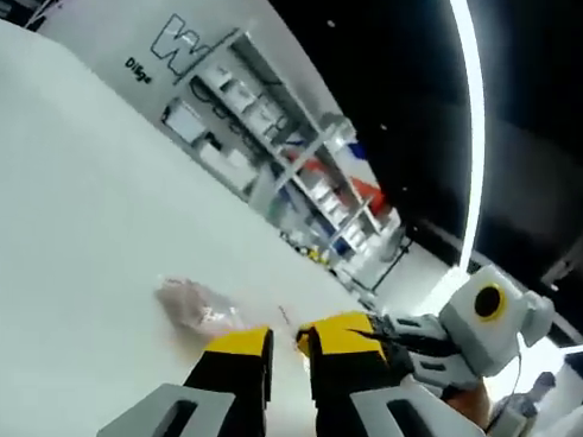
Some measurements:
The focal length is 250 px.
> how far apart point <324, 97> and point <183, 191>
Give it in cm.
About 346.3 cm, straight-line.
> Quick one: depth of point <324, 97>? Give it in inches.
Maybe 134.0 in.
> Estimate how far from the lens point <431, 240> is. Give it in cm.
Close to 518.0 cm.
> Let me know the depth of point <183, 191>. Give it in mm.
That's 483 mm.
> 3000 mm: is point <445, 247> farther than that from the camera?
yes
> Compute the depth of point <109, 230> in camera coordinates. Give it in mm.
Roughly 166 mm from the viewpoint.
